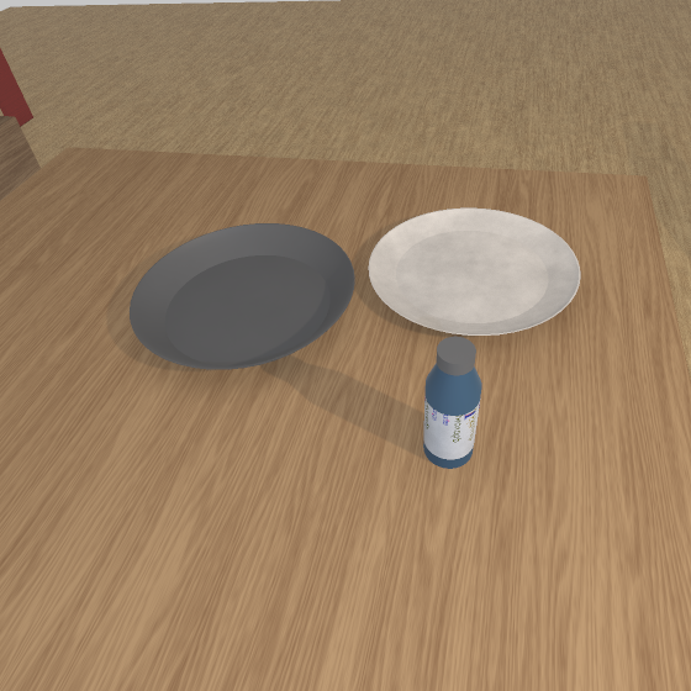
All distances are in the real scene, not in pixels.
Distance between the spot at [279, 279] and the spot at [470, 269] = 24.4 cm
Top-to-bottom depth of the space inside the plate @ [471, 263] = 1.4 cm
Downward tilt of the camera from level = 45°
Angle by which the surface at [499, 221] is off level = 23°
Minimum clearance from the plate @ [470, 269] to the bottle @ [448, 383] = 11.2 cm
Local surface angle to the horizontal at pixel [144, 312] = 43°
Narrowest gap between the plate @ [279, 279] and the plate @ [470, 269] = 2.3 cm
